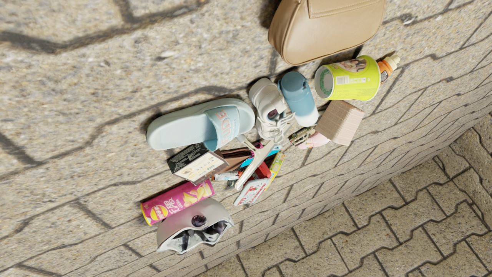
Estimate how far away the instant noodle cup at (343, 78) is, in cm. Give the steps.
Edges: (314, 78), (380, 78)
True size across the view ~ 15.8 cm
Size in the image = 380 - 314 = 66 px
Focal length ~ 350 px
Depth = focal length * true size / size in the image = 350 * 15.8 / 66 = 83.8 cm
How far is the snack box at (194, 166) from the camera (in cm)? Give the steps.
Edges: (175, 175), (218, 149)
True size across the view ~ 12.9 cm
Size in the image = sqrt((218 - 175)**2 + (175 - 149)**2) = 50 px
Depth = focal length * true size / size in the image = 350 * 12.9 / 50 = 90.3 cm
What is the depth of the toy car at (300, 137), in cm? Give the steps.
Edges: (289, 141), (314, 126)
True size across the view ~ 9.3 cm
Size in the image = sqrt((314 - 289)**2 + (141 - 126)**2) = 29 px
Depth = focal length * true size / size in the image = 350 * 9.3 / 29 = 112.2 cm
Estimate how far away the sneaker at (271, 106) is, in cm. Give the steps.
Edges: (251, 86), (283, 137)
True size across the view ~ 14.4 cm
Size in the image = sqrt((283 - 251)**2 + (137 - 86)**2) = 60 px
Depth = focal length * true size / size in the image = 350 * 14.4 / 60 = 84.0 cm
